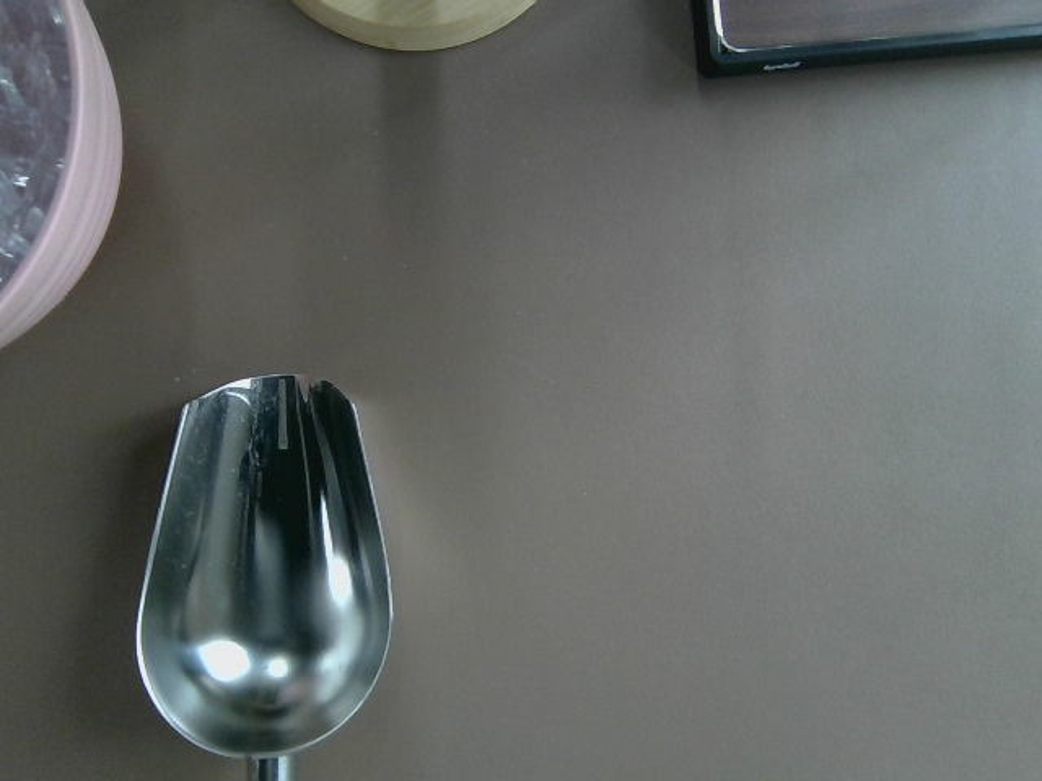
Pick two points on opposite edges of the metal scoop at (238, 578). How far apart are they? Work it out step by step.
Physical size ≈ 9.5 cm
Edges: (144, 578), (388, 578)
Size in pixels = 388 - 144 = 244 px
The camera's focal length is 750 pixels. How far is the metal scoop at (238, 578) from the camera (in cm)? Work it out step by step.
Depth = focal length · physical size / size in pixels = 750 · 9.5 / 244 = 29.2 cm
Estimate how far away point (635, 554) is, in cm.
34.0
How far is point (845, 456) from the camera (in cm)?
34.4
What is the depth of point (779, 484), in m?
0.342
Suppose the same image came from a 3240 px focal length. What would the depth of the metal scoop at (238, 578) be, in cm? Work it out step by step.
Depth = focal length · physical size / size in pixels = 3240 · 9.5 / 244 = 126.1 cm
